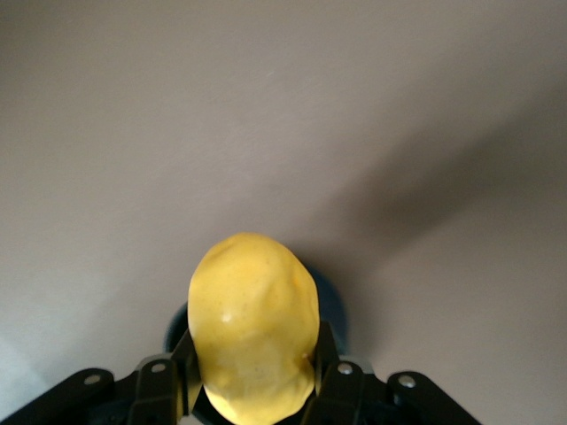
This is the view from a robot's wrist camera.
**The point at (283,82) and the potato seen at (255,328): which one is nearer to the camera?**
potato seen at (255,328)

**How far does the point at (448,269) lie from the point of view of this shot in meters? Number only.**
0.32

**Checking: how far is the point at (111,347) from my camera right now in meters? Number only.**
0.43

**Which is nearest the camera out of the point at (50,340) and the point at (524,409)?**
point at (524,409)

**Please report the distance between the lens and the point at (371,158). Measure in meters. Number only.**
0.31

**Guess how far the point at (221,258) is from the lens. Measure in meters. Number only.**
0.14

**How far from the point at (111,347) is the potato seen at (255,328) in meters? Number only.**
0.39

